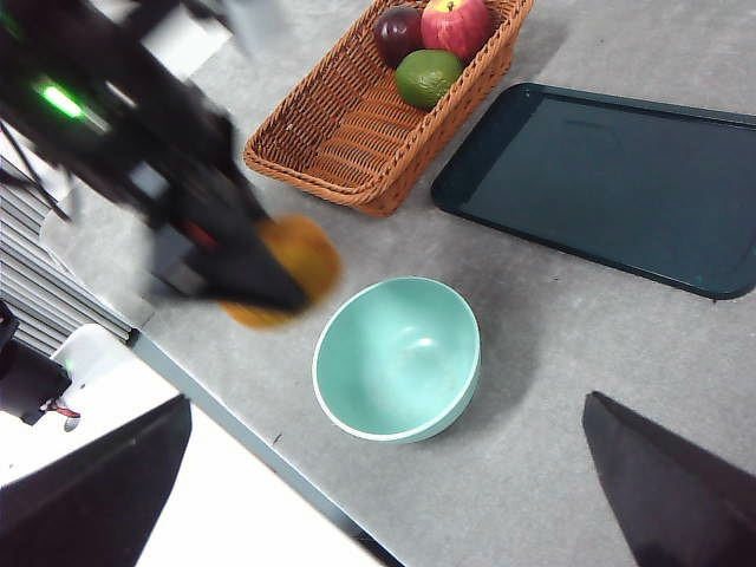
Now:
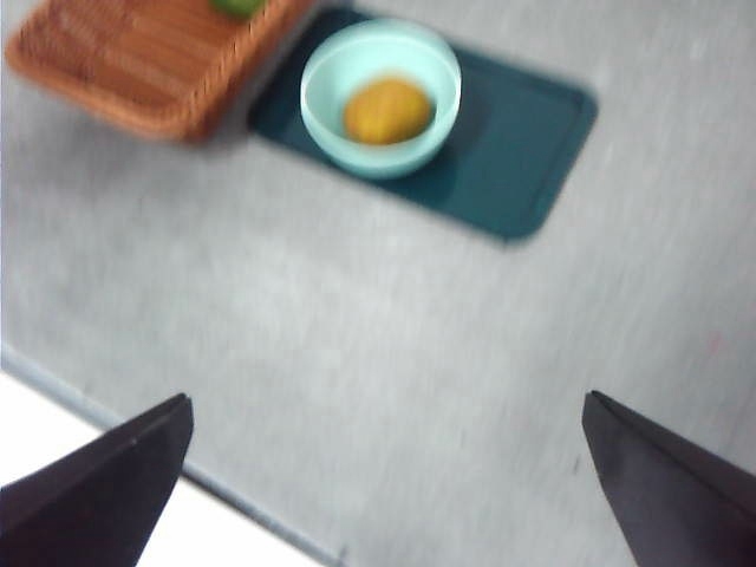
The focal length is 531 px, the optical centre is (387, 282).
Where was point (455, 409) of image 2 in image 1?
hidden
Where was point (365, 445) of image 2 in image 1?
[547, 521]
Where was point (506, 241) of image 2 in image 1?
[714, 298]
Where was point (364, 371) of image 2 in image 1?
[545, 436]
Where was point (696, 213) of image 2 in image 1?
out of view
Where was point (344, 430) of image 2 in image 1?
[522, 501]
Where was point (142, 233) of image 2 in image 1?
[334, 296]
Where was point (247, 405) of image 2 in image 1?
[420, 463]
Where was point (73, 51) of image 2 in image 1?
[292, 151]
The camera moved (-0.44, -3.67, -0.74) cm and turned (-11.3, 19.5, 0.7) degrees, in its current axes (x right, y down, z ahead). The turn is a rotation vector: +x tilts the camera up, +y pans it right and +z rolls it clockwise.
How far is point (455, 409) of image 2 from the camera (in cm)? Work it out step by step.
Match in image 1: hidden, so can't triangulate
Depth by eye ≈ 37.1 cm
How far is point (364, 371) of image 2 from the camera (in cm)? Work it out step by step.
Match in image 1: (545, 436)
Lens distortion: small
With the camera's turn undone = (545, 436) rotated by (11.3, -19.5, -0.7) degrees = (358, 322)
Parallax in y = 322 - 371 = -49 px
Pixels from centre = 322 - 282 = 40 px
Depth = (focal length × move down - pixels from centre × move ahead) / parallax = (531 × (-3.67) - 40 × (-0.74)) / (-49) = (-1948.77 - (-29.6)) / (-49) = -1919.17 / (-49) = 39.2 cm
